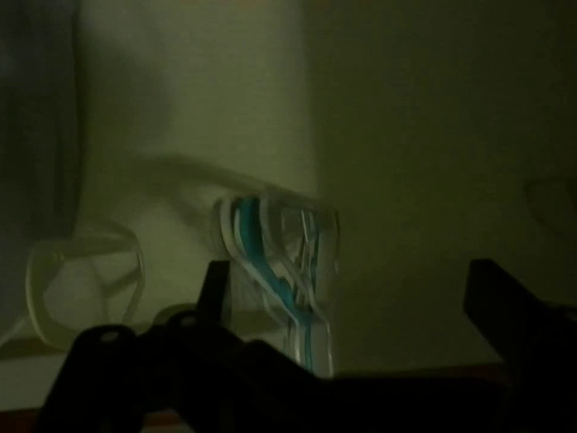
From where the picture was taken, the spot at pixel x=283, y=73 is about 710 millimeters away.
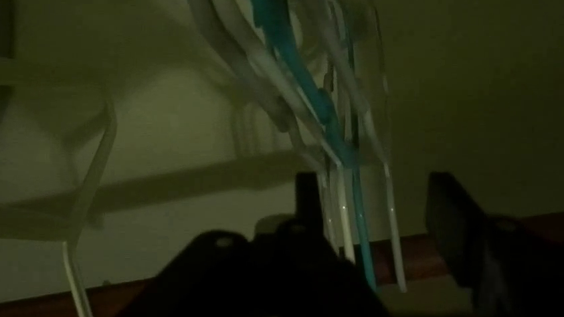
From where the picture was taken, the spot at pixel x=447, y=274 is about 361 millimeters away.
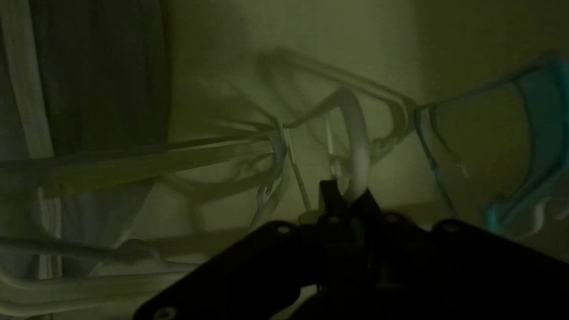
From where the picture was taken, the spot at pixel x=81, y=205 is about 406 millimeters away.
